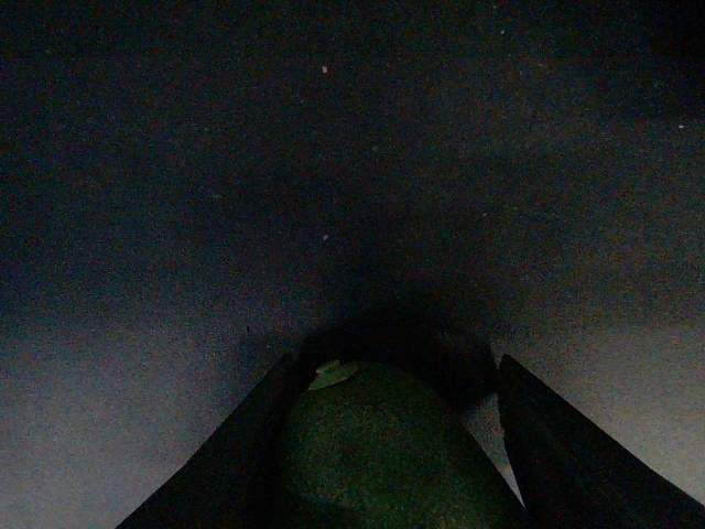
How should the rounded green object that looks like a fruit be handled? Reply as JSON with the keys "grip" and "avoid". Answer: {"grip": "gentle, from both sides", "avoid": "squeezing hard or dropping it"}
Looking at this photo, what's the depth of the surface at (457, 227)? Use mm. Return JSON. Answer: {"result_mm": 102}
what depth is the surface at (546, 19) at
Use mm. Return JSON. Answer: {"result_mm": 97}
Based on this photo, what's the distance between the dark green avocado seen at (375, 452) and the surface at (676, 34)? Use mm. Return JSON. Answer: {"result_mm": 111}
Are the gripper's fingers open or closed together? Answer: Open, fingers apart
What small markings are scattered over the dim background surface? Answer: A few tiny pale specks
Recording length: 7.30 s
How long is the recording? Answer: 7.30 s
